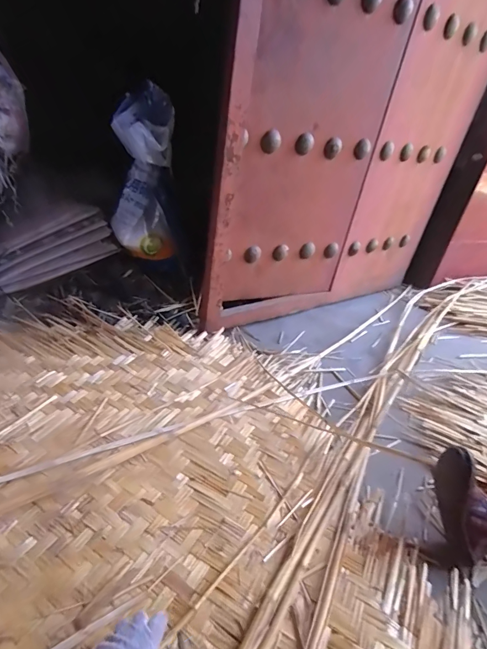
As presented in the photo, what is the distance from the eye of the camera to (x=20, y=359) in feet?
3.201

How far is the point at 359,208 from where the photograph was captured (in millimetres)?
1461

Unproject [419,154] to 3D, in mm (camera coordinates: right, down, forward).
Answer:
(641, -616, 1479)

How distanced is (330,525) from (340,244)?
1069 millimetres

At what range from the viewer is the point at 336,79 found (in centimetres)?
114.4

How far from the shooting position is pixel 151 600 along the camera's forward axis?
0.559 m

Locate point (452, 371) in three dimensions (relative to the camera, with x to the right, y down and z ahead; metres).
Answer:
(0.706, 0.168, 1.310)

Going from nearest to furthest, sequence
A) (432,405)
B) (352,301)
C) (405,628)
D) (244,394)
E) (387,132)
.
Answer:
(405,628), (244,394), (432,405), (387,132), (352,301)

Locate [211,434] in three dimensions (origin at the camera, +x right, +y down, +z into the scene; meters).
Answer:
(-0.080, 0.271, 0.882)

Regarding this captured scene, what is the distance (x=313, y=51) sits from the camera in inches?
42.01

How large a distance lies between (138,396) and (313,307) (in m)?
0.870

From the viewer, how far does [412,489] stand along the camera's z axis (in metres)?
0.880

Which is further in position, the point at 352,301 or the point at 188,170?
the point at 352,301

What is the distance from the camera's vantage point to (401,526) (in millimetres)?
744

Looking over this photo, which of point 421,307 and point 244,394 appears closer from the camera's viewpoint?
point 244,394

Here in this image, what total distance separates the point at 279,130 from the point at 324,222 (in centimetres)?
37.2

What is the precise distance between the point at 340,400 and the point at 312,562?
0.506 m

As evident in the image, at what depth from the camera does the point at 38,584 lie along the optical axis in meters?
0.550

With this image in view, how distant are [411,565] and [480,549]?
144 mm

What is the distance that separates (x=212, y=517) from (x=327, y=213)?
1.090 meters

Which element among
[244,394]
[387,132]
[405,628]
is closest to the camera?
[405,628]

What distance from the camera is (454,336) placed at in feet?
5.169

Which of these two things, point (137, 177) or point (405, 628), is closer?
point (405, 628)
